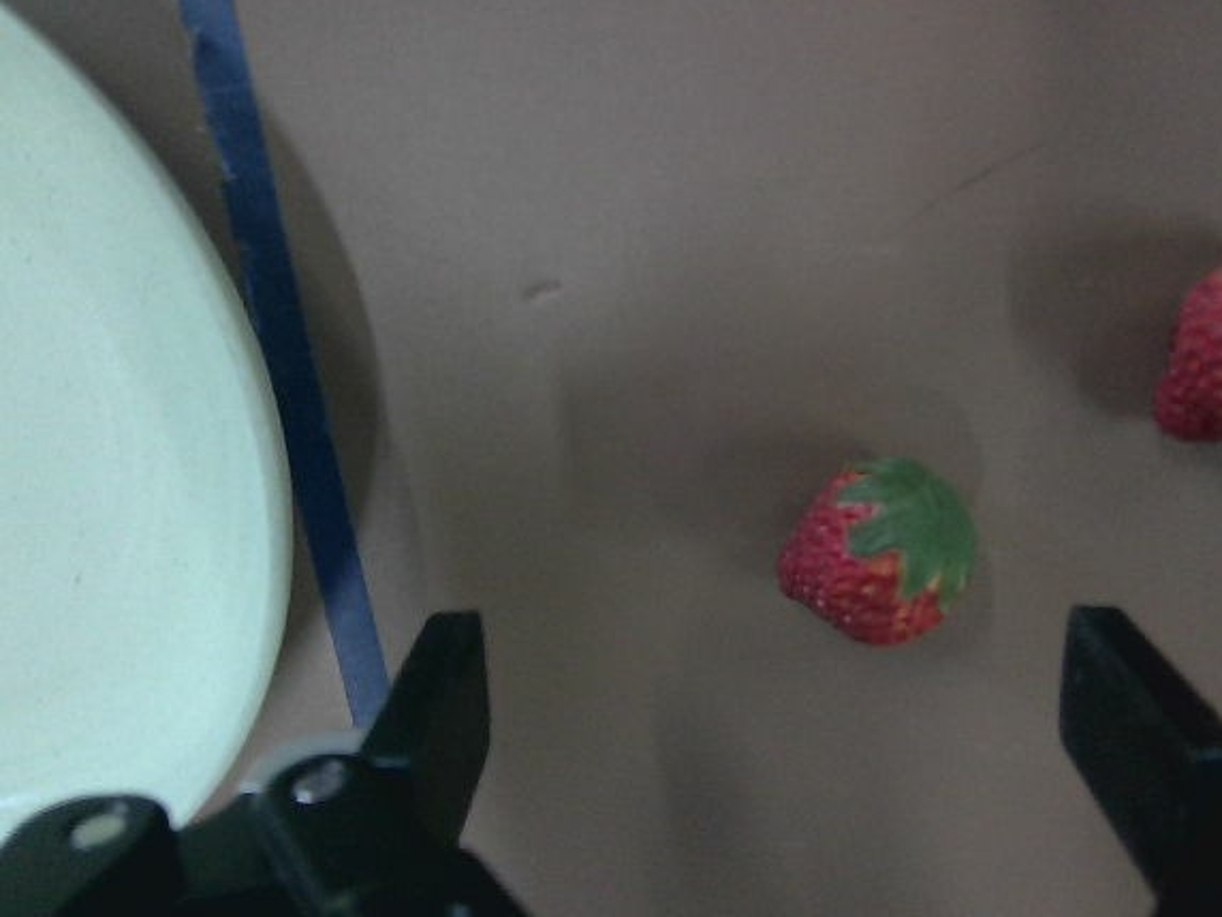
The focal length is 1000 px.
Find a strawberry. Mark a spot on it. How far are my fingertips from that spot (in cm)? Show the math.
Where the fingertips would meet: at (772, 643), depth ≈ 15.9 cm
Strawberry: at (876, 554), depth ≈ 17.0 cm
Ahead = object depth - fingertip depth = 17.0 - 15.9 = 1.1 cm
Right of the fingertips ≈ 1.9 cm
Down from the fingertips ≈ -1.2 cm
Total distance = sqrt(ahead^2 + right^2 + down^2) = sqrt(1.1^2 + 1.9^2 + (-1.2)^2) = 2.5 cm
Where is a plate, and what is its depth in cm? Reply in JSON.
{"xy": [144, 490], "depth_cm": 18.7}
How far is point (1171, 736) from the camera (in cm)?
11.2
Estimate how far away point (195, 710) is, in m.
0.189
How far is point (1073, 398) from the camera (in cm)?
18.3
